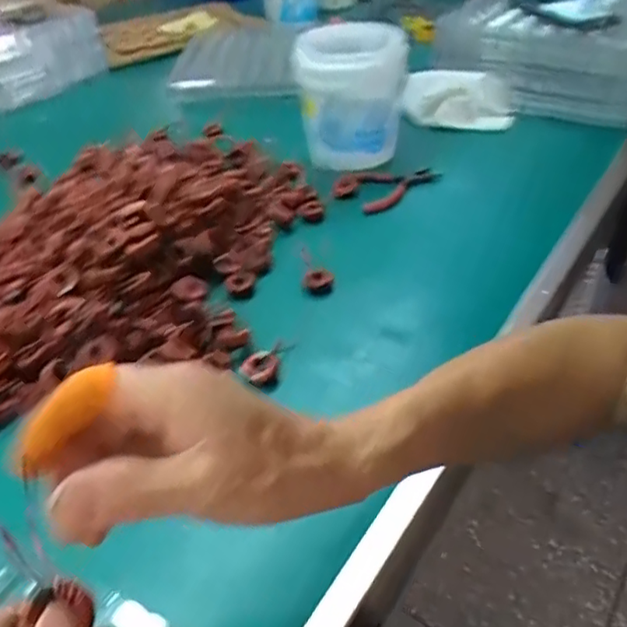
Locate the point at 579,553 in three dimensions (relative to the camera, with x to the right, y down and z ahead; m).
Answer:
(0.486, 0.437, 1.098)

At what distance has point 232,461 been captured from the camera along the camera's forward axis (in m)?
0.237

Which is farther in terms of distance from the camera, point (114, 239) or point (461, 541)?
point (461, 541)

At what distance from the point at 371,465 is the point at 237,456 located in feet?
0.221

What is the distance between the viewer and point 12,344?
1.479 ft

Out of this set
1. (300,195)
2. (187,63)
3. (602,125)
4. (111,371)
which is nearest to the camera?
(111,371)

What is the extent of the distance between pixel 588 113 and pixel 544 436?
1.831ft

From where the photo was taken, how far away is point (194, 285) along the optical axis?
50.0 cm

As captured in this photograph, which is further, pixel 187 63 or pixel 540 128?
pixel 187 63

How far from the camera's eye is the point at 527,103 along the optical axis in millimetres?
771

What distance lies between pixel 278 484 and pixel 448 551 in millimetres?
955

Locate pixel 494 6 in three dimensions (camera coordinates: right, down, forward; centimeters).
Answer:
(24.1, -40.9, 80.3)

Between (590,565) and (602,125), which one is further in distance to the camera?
(590,565)

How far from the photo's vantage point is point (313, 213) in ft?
2.088

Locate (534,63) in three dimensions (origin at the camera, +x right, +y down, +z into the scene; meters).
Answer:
(0.271, -0.307, 0.740)

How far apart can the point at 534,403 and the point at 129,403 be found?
220 millimetres

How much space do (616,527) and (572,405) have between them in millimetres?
947

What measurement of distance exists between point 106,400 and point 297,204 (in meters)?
0.430

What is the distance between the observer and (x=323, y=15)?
44.39 inches

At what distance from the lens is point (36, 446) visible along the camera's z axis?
0.769 ft

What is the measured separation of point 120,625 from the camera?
315 millimetres

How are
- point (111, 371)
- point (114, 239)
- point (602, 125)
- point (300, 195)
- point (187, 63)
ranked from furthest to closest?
point (187, 63)
point (602, 125)
point (300, 195)
point (114, 239)
point (111, 371)

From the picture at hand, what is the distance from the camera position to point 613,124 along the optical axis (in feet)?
2.663
